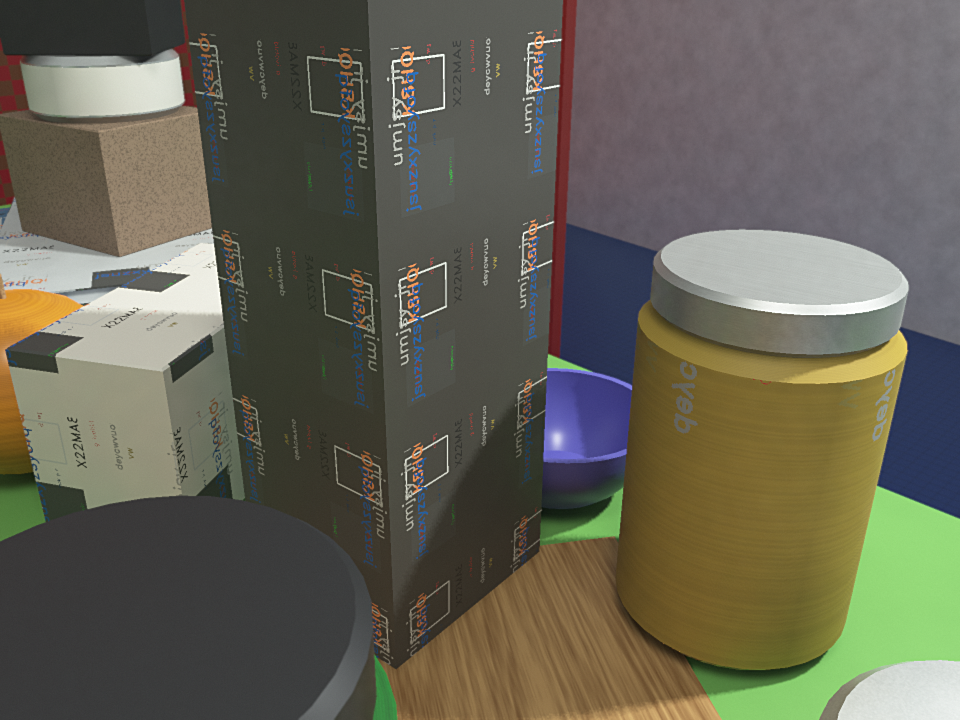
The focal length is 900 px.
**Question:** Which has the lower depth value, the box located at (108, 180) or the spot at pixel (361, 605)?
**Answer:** the spot at pixel (361, 605)

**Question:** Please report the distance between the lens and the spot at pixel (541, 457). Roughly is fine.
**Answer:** roughly 318 mm

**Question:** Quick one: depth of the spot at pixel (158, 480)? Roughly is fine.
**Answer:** roughly 322 mm

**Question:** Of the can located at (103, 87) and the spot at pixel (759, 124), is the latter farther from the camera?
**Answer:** yes

